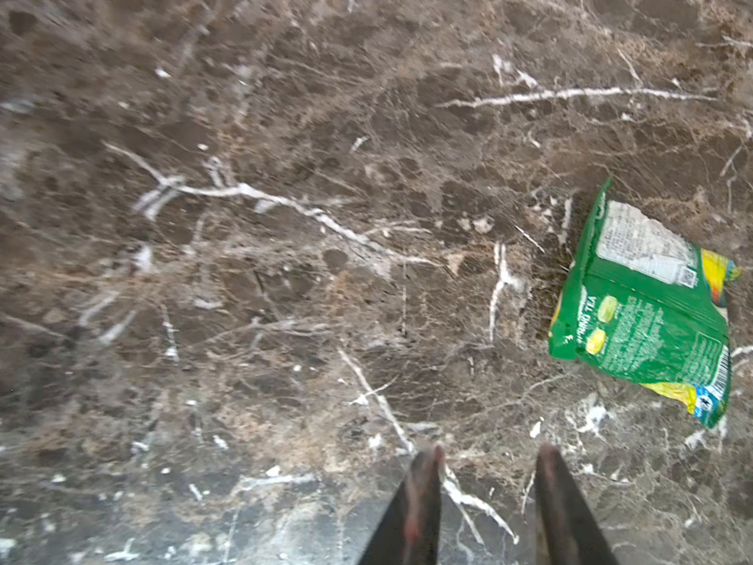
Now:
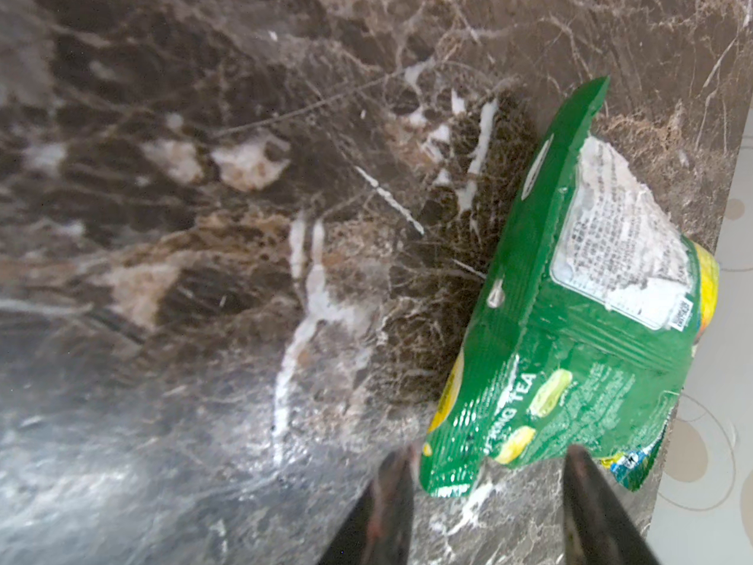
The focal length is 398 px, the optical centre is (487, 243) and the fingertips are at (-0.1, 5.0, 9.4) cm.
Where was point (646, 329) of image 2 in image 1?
[662, 283]
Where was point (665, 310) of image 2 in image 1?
[672, 273]
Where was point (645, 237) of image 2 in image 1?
[649, 237]
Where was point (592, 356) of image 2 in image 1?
[626, 291]
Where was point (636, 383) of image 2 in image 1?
[665, 315]
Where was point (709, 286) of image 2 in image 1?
[713, 266]
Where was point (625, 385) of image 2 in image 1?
[656, 314]
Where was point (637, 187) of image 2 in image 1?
[643, 218]
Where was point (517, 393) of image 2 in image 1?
[588, 306]
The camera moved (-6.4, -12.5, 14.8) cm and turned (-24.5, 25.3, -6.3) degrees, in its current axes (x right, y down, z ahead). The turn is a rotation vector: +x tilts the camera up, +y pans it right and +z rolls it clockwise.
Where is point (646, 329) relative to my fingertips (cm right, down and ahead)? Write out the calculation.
Match in image 1: (662, 283)
Lens distortion: small
Corrected for the turn = (662, 283) rotated by (24.5, -25.3, 6.3) degrees = (481, 118)
Parallax in y = 118 − 329 = -211 px
Pixels from centre = 118 − 243 = -125 px
Depth = (focal length × move down − pixels from centre × move ahead) / parallax = (398 × (-12.5) − (-125) × 14.8) / (-211) = (-4975 − (-1850)) / (-211) = -3125 / (-211) = 14.8 cm
Right of the camera ≈ 5.9 cm
Down from the camera ≈ 3.0 cm
Offset = (right, down, depth) − fingertips = (5.9, 3.0, 14.8) − (-0.1, 5.0, 9.4) = (6.0, -2.0, 5.4) cm
Would closing now pinch that exact spot? no
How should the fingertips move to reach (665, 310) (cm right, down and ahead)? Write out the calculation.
Match in image 1: (672, 273)
Lens distortion: small
Corrected for the turn = (672, 273) rotated by (24.5, -25.3, 6.3) degrees = (492, 110)
Parallax in y = 110 − 310 = -200 px
Pixels from centre = 110 − 243 = -133 px
Depth = (focal length × move down − pixels from centre × move ahead) / parallax = (398 × (-12.5) − (-133) × 14.8) / (-200) = (-4975 − (-1968.4)) / (-200) = -3006.6 / (-200) = 15.0 cm
Right of the camera ≈ 6.7 cm
Down from the camera ≈ 2.4 cm
Offset = (right, down, depth) − fingertips = (6.7, 2.4, 15.0) − (-0.1, 5.0, 9.4) = (6.8, -2.6, 5.6) cm
Would closing now pinch that exact spot? no
